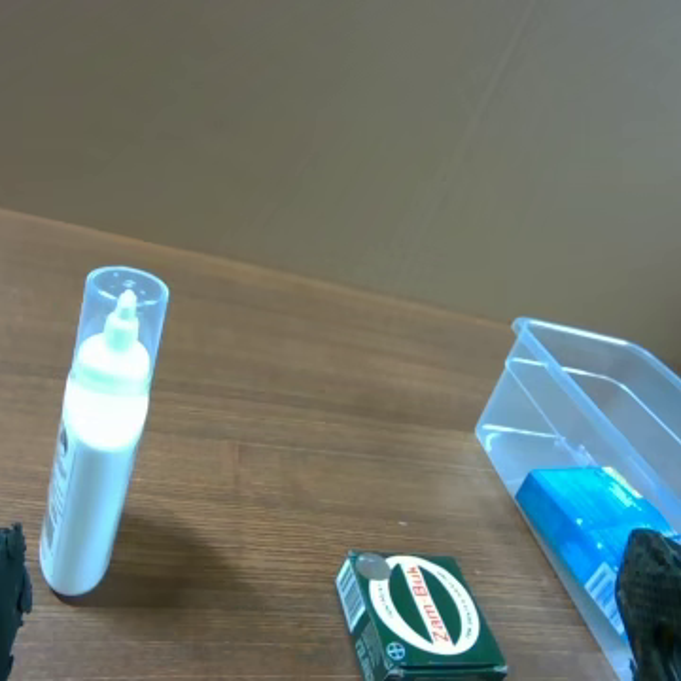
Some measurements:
In the picture, would the container at (593, 407) be moved right or left to get to the green box at (420, 632)? Answer in JSON. -> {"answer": "left"}
To get to the green box at (420, 632), must the bottle move right or left in the picture? Answer in JSON. -> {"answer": "right"}
depth check: moving the bottle to the container at (593, 407), does it go closer to the camera or farther from it? Answer in JSON. -> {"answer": "farther"}
